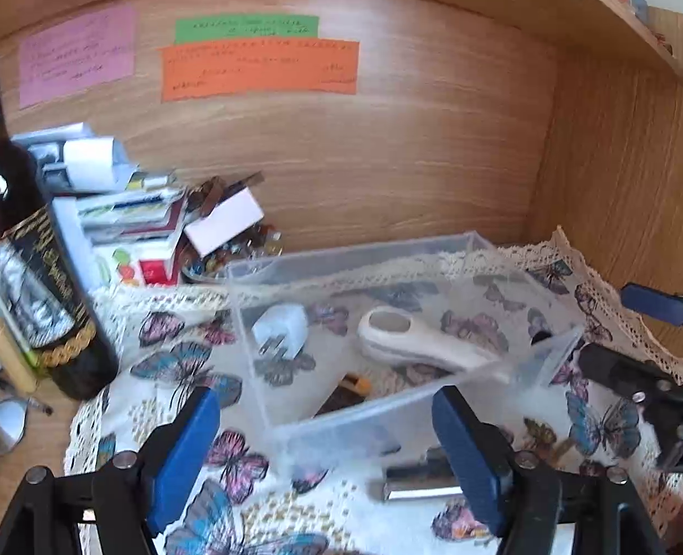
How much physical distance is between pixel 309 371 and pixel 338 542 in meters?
0.139

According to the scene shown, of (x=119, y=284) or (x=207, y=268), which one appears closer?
(x=119, y=284)

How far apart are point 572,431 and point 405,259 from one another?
24.3 cm

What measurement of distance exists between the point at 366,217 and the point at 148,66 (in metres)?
0.320

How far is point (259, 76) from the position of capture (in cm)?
30.3

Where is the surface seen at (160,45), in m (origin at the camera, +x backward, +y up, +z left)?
(-0.248, 0.238, 0.176)

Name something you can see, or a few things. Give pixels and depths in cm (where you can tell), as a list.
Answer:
- clear plastic bin (443, 263)
- butterfly cloth (249, 549): 14.6 cm
- dark wine bottle (27, 255)
- white plug adapter (280, 330): 26.5 cm

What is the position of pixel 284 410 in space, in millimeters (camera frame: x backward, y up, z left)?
(-234, -97, 42)

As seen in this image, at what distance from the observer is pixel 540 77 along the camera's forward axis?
1.226 feet

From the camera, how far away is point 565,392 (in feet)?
0.855

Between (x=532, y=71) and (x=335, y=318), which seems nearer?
(x=335, y=318)

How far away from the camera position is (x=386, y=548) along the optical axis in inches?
6.08

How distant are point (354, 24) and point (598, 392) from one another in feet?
1.501

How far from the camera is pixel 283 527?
6.34 inches

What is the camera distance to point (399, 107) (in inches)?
14.40

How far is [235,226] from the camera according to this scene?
0.311m

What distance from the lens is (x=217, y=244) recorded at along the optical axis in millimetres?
309

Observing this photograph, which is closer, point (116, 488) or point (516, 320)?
point (116, 488)
